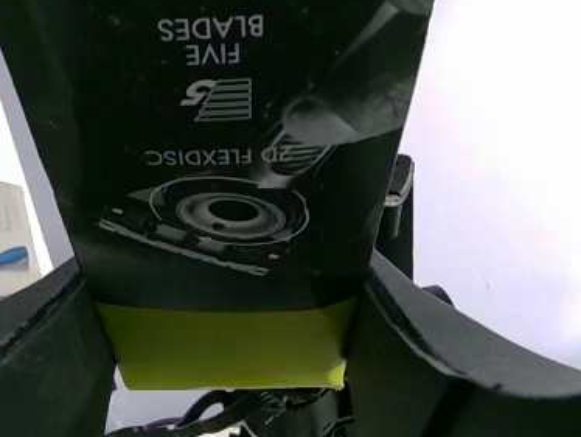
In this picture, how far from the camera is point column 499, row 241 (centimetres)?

85.1

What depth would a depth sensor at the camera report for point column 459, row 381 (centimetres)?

6.5

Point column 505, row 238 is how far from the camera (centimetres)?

85.1

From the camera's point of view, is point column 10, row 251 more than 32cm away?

yes

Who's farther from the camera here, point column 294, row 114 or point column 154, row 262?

point column 154, row 262

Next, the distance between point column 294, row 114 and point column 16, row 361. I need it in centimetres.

4.8

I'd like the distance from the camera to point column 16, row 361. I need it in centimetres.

7.7

